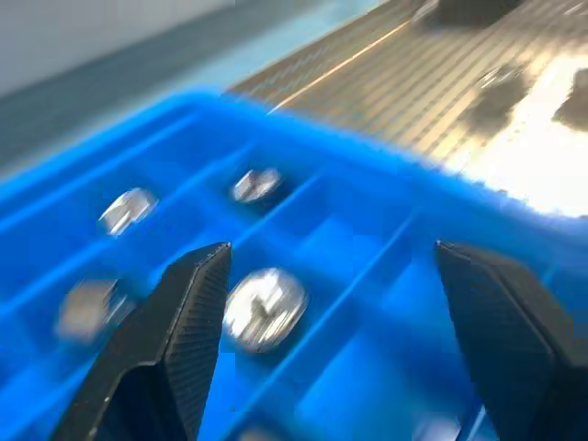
Estimate the distance from the camera to pixel [44, 382]. Measure in centimeters. Digits only.

14.3

Is pixel [218, 286] located more distant from the camera compared to pixel [531, 207]?

No

How far would I have to move to get from pixel [185, 284] to pixel [414, 403] in a straight line (centimeters)? Digits only.

10.7

Give the depth of pixel [582, 100] relative to the camera. Measure in centimeters. Digits only.

28.2

